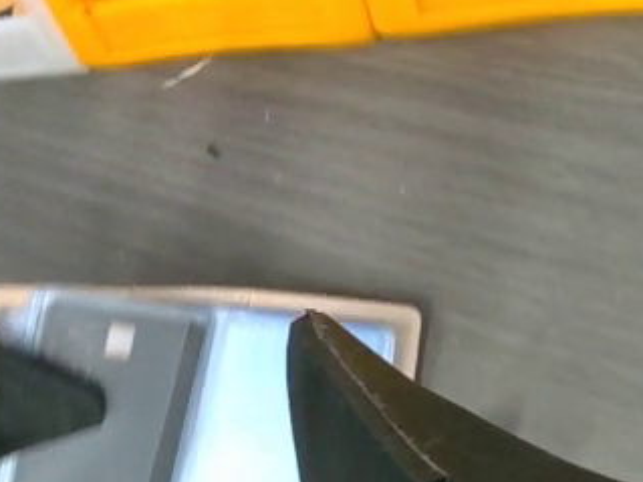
camera proximity point 123,226 vs point 317,359:
point 317,359
camera proximity point 202,343 vs point 246,172:
point 202,343
camera proximity point 357,202 vs point 29,164:
point 357,202
range to point 267,283 (centimetres):
33.5
point 317,359 distance from point 267,283 (centimetres):
21.2
point-to-point distance point 246,172–point 123,226 (centimetres):
6.1
